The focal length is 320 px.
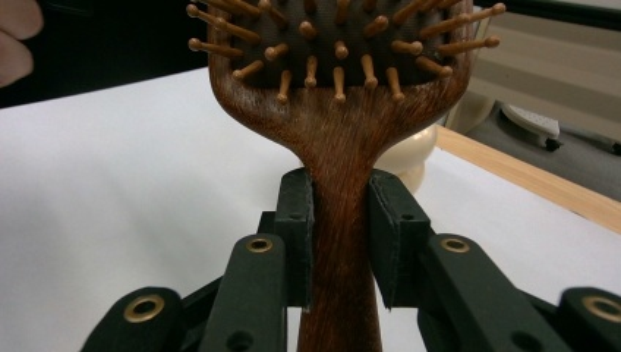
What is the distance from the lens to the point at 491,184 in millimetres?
337

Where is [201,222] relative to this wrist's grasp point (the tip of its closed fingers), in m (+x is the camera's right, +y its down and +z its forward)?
(-0.101, 0.033, 0.158)

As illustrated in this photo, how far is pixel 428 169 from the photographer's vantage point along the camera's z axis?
352 mm

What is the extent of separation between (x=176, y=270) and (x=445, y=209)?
0.239 m

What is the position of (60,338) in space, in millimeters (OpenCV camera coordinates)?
(-149, 97, 189)

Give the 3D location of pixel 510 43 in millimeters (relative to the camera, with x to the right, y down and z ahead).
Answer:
(746, -491, 1175)

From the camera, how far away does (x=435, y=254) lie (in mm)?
63

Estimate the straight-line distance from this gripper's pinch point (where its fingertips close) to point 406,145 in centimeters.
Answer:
11.8

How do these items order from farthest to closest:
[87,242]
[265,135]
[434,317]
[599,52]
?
[599,52], [87,242], [265,135], [434,317]

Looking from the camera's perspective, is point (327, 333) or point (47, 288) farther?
point (47, 288)

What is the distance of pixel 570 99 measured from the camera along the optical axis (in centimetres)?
111.2

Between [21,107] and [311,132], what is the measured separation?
49.5 centimetres

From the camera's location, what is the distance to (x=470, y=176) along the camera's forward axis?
34.5cm

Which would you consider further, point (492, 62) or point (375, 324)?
point (492, 62)

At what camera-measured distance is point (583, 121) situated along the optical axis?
3.644 feet

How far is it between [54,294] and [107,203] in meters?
0.090

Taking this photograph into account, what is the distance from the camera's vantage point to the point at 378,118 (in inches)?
3.24

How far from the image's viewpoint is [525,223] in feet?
0.955

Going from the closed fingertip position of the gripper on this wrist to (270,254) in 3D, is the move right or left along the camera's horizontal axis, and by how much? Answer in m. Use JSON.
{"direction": "left", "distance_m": 0.017}

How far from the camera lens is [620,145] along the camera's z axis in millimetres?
1575

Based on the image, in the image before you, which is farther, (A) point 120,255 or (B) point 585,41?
(B) point 585,41

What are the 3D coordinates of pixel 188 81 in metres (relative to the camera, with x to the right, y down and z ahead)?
(-0.192, -0.149, 0.503)

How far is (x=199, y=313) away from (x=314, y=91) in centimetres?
5.8

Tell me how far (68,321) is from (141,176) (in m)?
0.147

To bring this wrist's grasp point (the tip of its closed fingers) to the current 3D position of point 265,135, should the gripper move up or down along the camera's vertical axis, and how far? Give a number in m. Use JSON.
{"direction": "up", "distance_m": 0.018}

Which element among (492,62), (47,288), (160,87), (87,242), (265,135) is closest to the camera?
(265,135)
